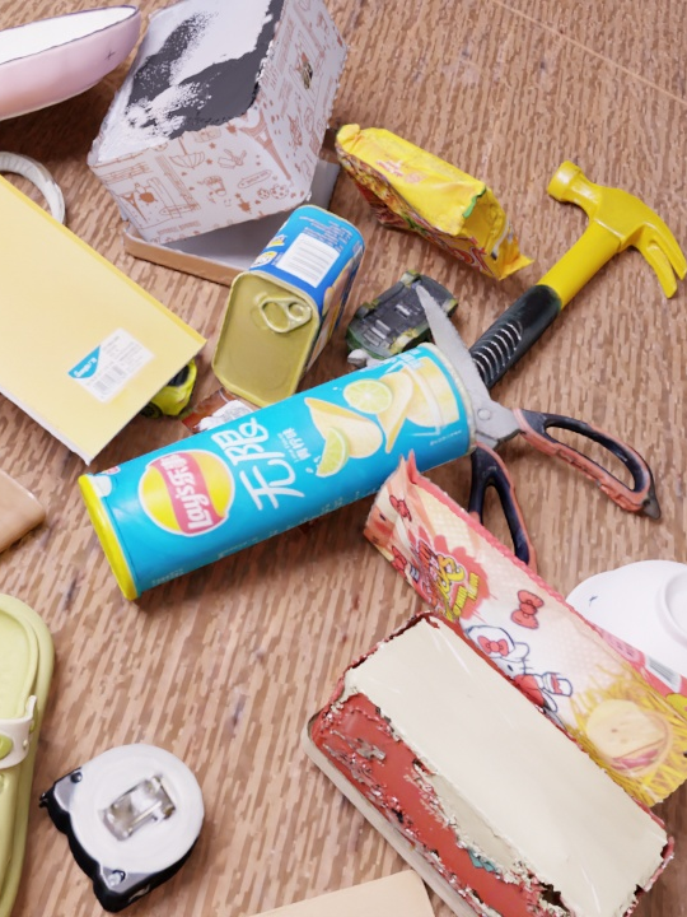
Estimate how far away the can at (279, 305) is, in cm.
72.5
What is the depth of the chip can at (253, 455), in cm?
64.1
